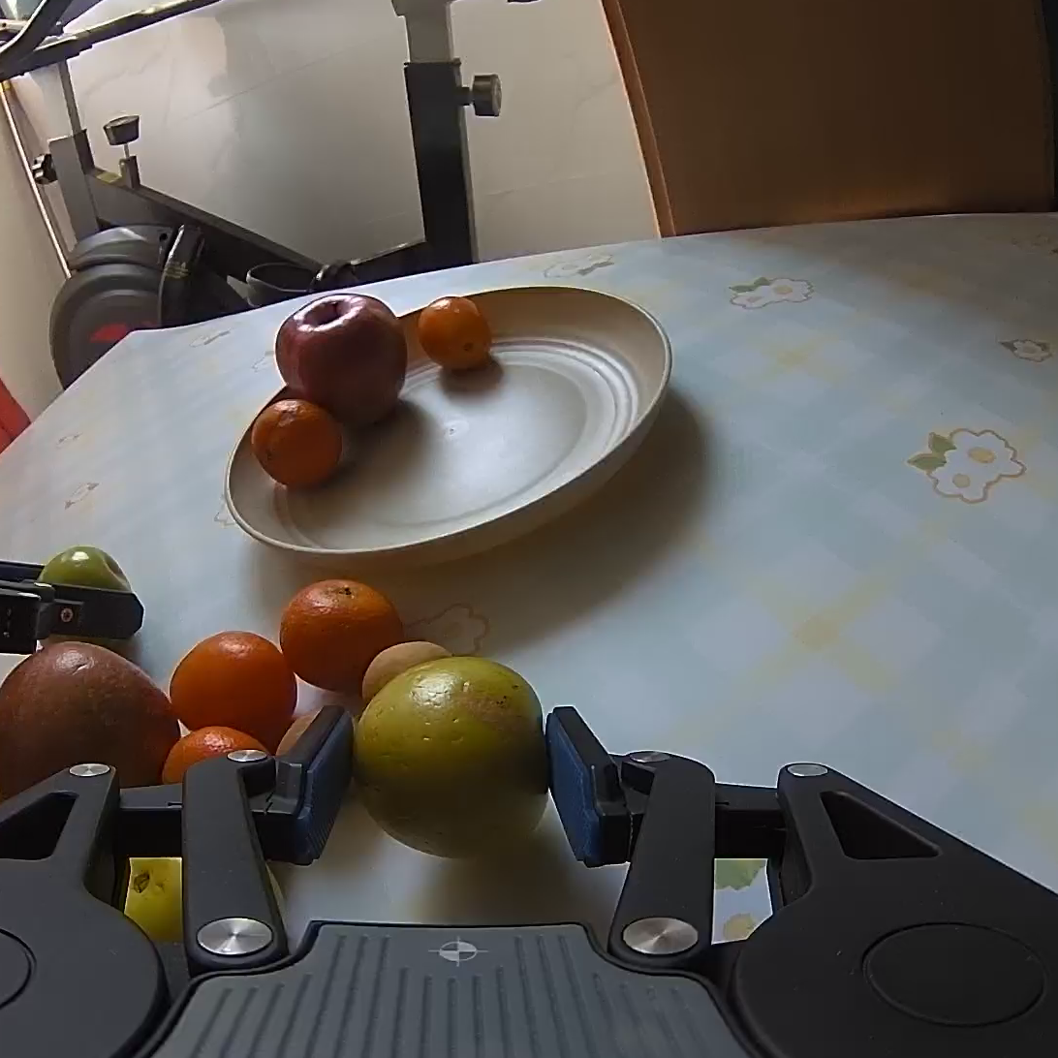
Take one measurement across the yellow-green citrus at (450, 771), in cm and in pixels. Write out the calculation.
Real span ≈ 3.9 cm
Opposite edges: (450, 654), (450, 858)
Span in the image = 858 − 654 = 204 px
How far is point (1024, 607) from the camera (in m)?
0.162
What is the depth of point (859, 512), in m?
0.211
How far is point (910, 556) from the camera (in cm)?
19.1
